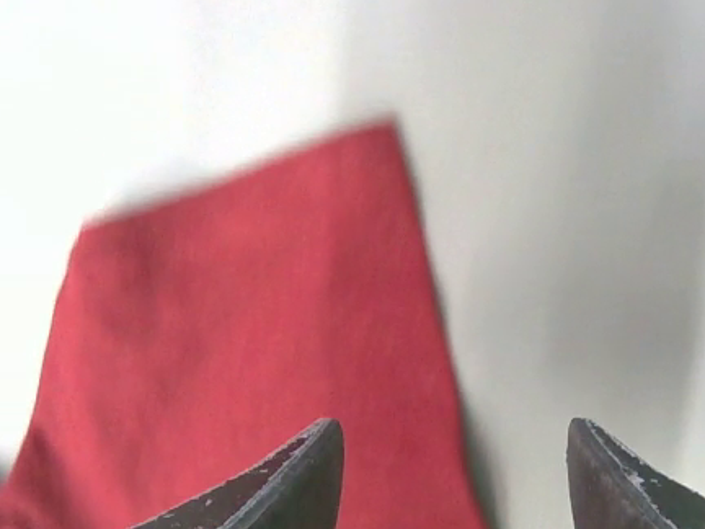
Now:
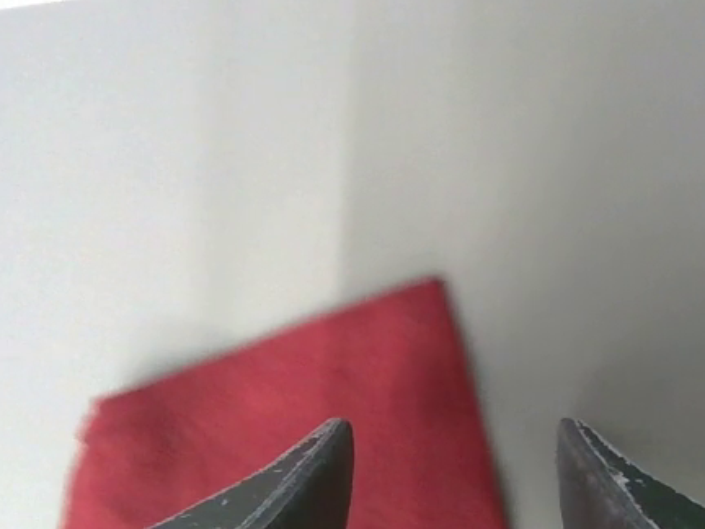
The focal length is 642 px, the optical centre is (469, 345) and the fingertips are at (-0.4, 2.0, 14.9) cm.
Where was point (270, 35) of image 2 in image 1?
out of view
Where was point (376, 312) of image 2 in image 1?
[336, 149]
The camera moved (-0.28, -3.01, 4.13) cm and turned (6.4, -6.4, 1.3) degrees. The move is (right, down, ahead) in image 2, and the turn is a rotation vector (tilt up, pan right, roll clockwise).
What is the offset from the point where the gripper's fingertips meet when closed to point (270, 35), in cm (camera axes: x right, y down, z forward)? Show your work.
In image 1: out of view, so can't triangulate
Depth by eye ≈ 18.1 cm
Right of the camera = (x - centre x) × depth / focal length = (270 - 469) × 18.1 / 642 = -5.6 cm
Down from the camera = (y - centre y) × depth / focal length = (35 - 345) × 18.1 / 642 = -8.7 cm
From the fingertips = (right, down, depth) - fingertips = (-5.6, -8.7, 18.1) - (-0.4, 2.0, 14.9) = (-5.2, -10.7, 3.2) cm
If I closed now, would that point be between the fingertips? no
